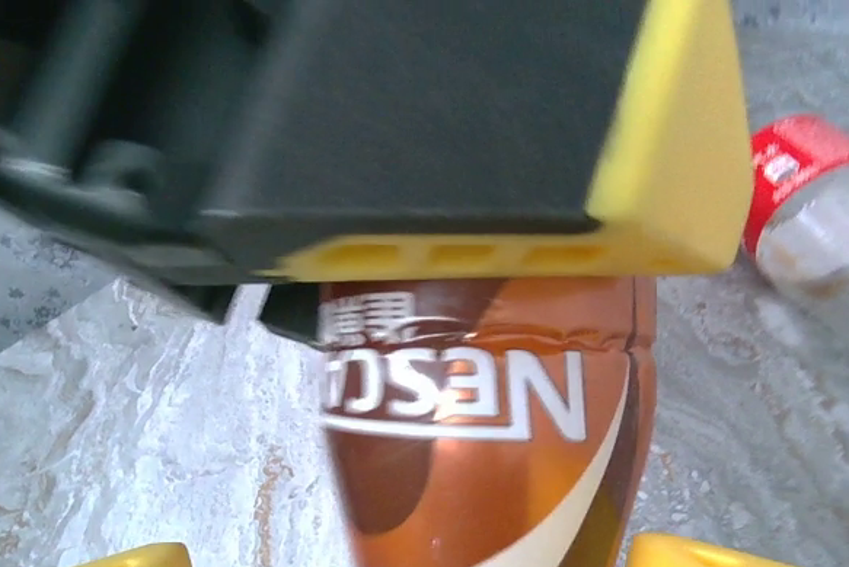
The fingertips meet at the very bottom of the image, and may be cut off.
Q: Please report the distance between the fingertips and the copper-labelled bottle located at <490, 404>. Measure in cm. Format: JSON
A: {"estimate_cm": 3.7}
